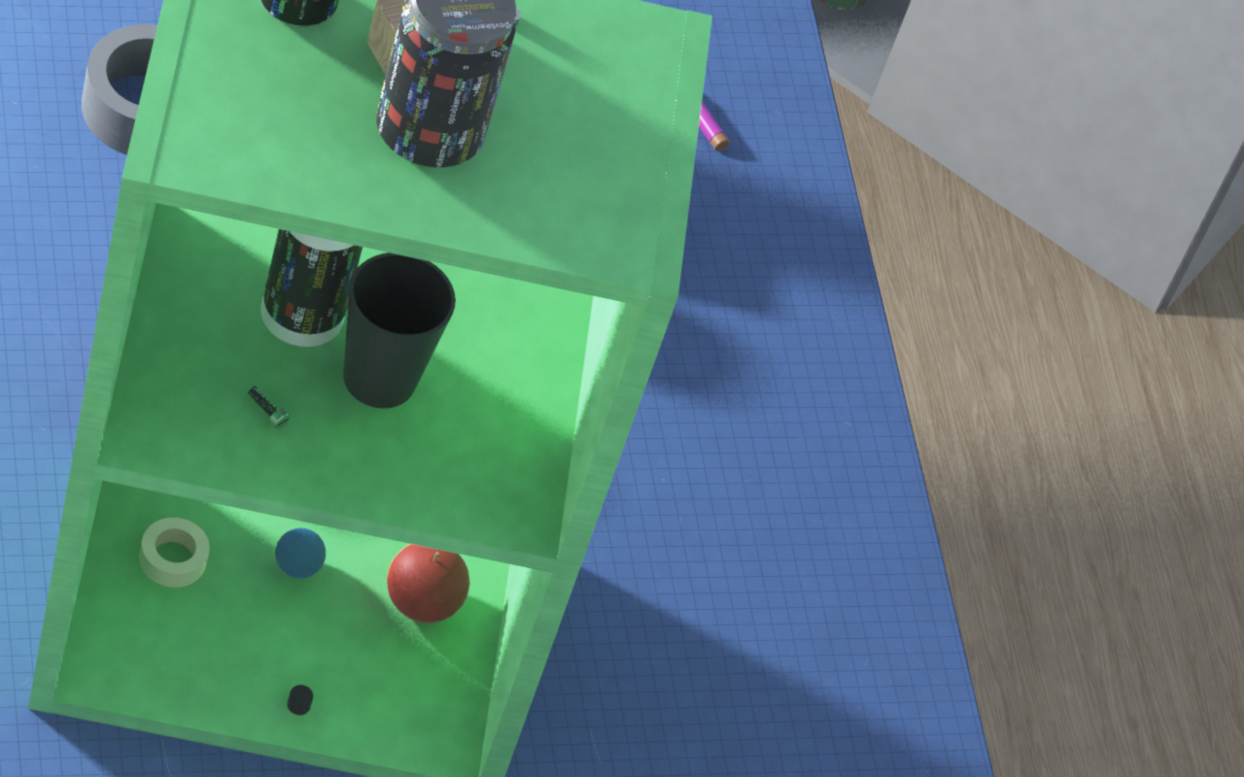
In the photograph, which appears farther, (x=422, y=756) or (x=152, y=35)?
(x=152, y=35)

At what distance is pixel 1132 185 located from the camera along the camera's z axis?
4.708 metres

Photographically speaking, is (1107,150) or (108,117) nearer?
(108,117)

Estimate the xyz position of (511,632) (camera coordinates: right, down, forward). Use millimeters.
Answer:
(-84, 186, 3122)

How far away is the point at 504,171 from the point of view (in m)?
2.678

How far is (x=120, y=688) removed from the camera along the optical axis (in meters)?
3.124

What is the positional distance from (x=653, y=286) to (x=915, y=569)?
2.573 feet

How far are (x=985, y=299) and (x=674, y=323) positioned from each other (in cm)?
136.1

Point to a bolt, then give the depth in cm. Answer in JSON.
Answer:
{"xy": [270, 409], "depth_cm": 290.4}

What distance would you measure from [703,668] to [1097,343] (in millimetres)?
1604

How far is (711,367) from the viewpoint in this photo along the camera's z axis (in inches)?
135.75

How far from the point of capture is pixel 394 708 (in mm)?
3164

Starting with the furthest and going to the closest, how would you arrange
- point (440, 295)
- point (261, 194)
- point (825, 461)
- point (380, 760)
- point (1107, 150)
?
point (1107, 150), point (825, 461), point (380, 760), point (440, 295), point (261, 194)

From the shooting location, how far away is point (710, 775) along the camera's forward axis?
3.209m

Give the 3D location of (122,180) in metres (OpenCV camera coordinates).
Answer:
(-0.317, -0.132, 2.610)

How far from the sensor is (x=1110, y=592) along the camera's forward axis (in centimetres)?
456.0

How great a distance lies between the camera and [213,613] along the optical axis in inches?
125.23

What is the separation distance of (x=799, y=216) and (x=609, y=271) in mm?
937
